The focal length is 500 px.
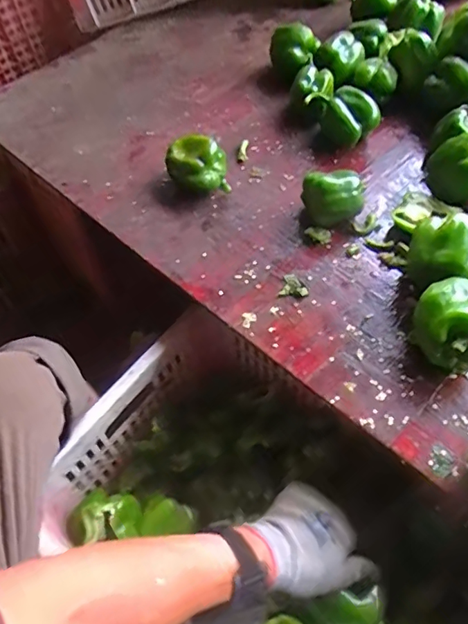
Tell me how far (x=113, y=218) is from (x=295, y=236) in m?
0.25

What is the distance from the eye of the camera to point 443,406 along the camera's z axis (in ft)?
1.66

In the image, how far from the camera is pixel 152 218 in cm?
70.6

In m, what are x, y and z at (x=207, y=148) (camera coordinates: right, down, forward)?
(-0.036, -0.224, 0.685)

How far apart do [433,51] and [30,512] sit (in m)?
0.81

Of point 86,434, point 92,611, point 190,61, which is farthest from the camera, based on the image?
point 190,61

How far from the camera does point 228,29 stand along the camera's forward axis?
0.99 metres

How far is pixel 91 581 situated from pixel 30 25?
1164 millimetres

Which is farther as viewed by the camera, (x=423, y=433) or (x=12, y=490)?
(x=423, y=433)

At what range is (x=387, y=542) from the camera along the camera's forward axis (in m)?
0.56

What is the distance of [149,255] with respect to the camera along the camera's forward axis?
0.65m

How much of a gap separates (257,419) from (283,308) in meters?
0.18

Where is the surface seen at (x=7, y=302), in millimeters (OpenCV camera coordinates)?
(-444, -18, 981)

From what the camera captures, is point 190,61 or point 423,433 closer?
point 423,433

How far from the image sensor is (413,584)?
0.54 meters

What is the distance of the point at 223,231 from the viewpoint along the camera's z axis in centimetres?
67.7

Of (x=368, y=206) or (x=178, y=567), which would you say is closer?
(x=178, y=567)

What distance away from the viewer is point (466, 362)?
0.50 m

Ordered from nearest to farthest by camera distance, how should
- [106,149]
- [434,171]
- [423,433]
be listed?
[423,433] → [434,171] → [106,149]

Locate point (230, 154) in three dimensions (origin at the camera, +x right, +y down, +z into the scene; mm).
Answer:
(-5, -238, 756)

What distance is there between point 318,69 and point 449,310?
47.7 cm

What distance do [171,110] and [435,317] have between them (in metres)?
0.57

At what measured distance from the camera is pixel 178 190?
0.71 meters
